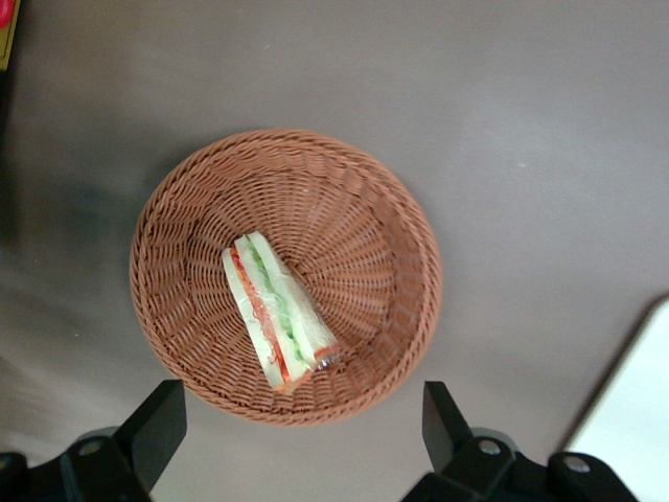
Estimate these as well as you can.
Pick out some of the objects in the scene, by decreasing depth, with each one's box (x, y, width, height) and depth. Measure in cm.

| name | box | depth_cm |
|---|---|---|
| white board | [567, 300, 102, 202] | 46.0 |
| brown wicker basket | [131, 130, 310, 295] | 39.8 |
| wrapped sandwich | [223, 232, 115, 162] | 33.1 |

